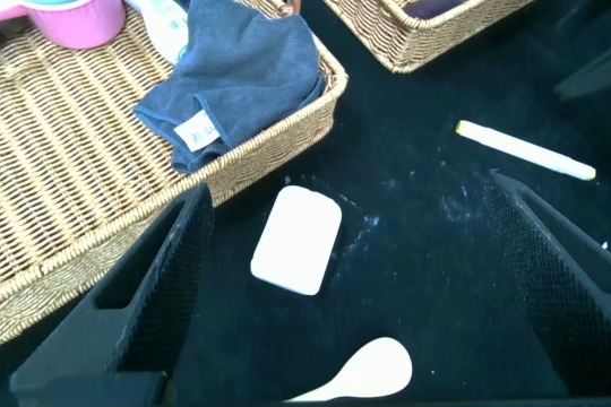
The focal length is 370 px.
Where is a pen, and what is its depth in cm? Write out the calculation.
Location: (525, 152)
Edge pixels: (456, 125), (595, 176)
Apparent span = sqrt((595 - 456)**2 + (176 - 125)**2) = 148 px
Actual span ~ 15.7 cm
Distance from the camera = focal length * actual span / apparent span = 370 * 15.7 / 148 = 39.2 cm
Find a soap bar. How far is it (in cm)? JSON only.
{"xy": [298, 239], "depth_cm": 30.5}
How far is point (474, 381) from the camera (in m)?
0.299
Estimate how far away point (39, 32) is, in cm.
35.9
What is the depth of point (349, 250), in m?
0.329
